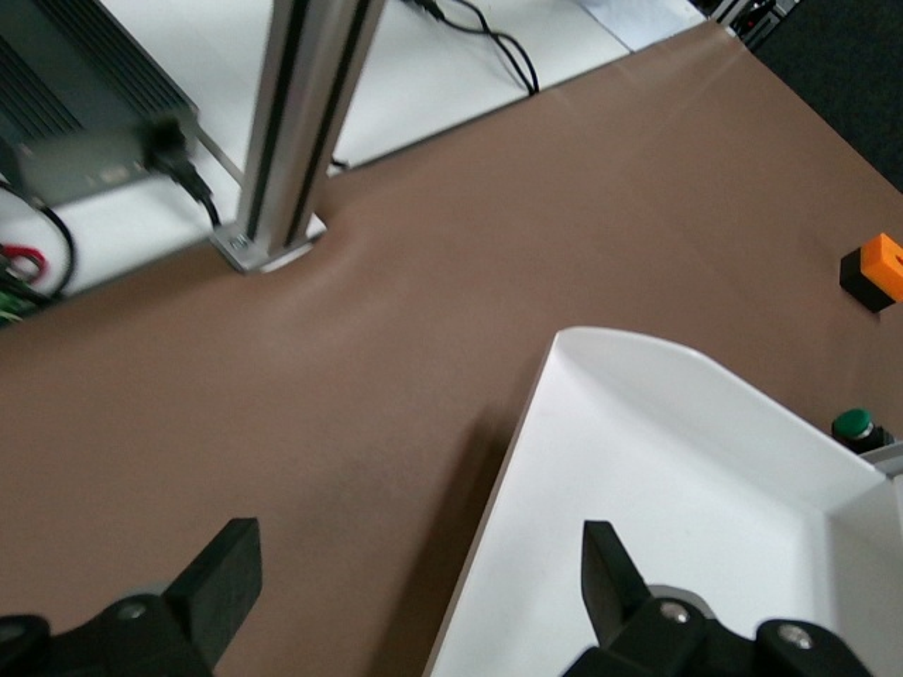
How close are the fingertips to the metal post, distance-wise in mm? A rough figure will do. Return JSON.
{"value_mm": 252}
